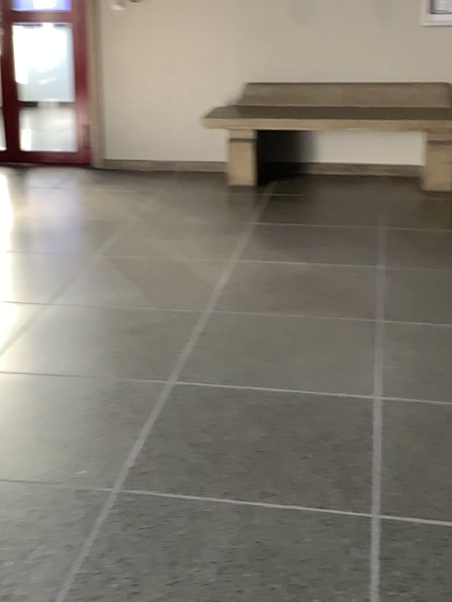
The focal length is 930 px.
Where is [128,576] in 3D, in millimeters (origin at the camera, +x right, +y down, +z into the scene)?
(-228, 637, 2235)

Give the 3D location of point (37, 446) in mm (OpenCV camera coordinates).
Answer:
(-561, 430, 2804)

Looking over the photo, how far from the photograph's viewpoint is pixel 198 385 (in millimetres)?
3184

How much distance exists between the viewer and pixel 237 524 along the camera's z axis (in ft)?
7.97

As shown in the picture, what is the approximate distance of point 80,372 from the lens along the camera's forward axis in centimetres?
329

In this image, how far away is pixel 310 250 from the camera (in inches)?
180

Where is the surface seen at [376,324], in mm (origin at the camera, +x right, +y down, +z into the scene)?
(584, 89, 3689)

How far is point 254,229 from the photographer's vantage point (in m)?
4.96

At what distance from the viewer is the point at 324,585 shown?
2205mm

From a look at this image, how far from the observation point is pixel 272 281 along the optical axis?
417cm

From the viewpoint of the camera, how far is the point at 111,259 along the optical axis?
14.8ft

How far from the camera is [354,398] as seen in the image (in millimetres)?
3089
